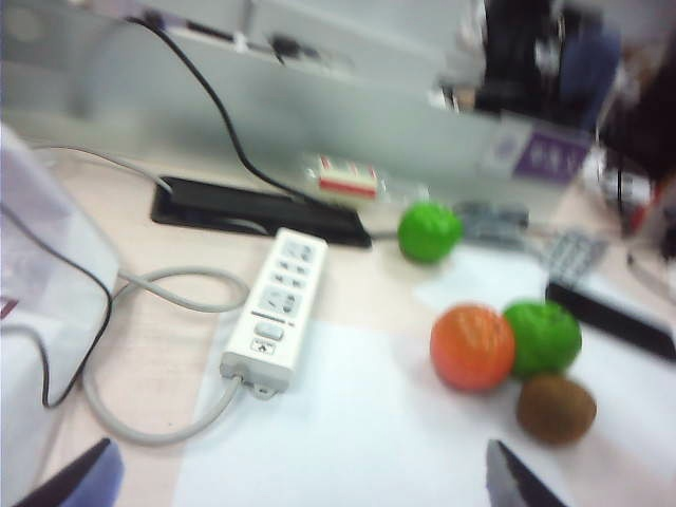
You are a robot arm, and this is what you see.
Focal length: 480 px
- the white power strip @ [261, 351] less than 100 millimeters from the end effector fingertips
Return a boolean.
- False
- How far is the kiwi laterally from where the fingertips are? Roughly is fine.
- 179 millimeters right.
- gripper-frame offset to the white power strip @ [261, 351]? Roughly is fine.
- 58 millimeters left / 162 millimeters down / 218 millimeters forward.
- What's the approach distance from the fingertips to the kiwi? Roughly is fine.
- 224 millimeters.
